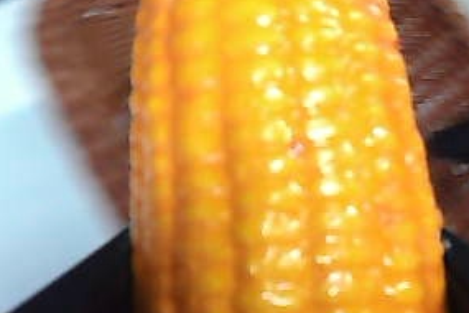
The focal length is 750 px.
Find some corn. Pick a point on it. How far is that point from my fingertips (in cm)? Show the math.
Where the fingertips would meet: at (285, 246), depth ≈ 13.3 cm
Corn: at (290, 284), depth ≈ 9.3 cm
Forward = object depth − fingertip depth = 9.3 − 13.3 = -4.0 cm
Right of the fingertips ≈ 0.1 cm
Down from the fingertips ≈ -0.3 cm
Distance = √(forward² + right² + down²) = √((-4.0)² + 0.1² + (-0.3)²) = 4.0 cm
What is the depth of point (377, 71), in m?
0.110
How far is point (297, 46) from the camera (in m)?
0.103
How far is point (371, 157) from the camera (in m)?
0.102
